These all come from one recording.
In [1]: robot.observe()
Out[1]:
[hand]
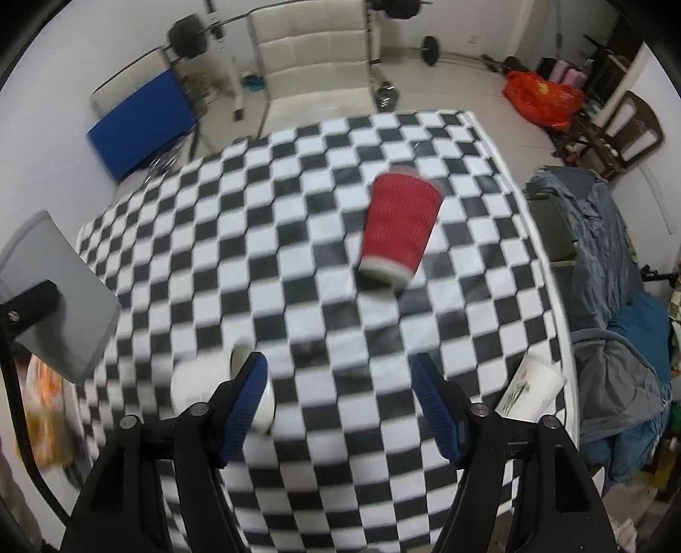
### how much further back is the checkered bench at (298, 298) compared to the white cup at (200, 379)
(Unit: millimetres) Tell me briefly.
Depth difference is 106 mm.

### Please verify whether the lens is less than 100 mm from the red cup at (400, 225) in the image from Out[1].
no

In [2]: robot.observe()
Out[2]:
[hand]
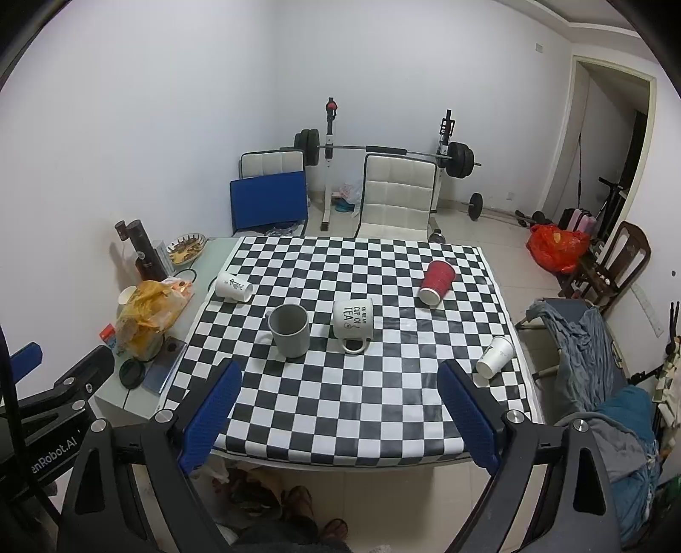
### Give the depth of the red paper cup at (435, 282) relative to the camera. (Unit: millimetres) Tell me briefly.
It's roughly 672 mm from the lens.

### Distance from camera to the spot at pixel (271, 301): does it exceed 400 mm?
yes

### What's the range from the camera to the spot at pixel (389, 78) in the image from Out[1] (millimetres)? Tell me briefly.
Close to 1437 mm.

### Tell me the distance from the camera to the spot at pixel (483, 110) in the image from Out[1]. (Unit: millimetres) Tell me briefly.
Looks like 1341 mm.

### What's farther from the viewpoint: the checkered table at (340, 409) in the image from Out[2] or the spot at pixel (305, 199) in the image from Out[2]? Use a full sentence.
The more distant is the spot at pixel (305, 199) in the image from Out[2].

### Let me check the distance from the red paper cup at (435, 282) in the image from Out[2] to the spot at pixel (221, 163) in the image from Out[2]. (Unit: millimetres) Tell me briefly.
My estimate is 1238 mm.

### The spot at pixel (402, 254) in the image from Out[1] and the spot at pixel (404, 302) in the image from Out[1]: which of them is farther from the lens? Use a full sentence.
It's the spot at pixel (404, 302) in the image from Out[1].

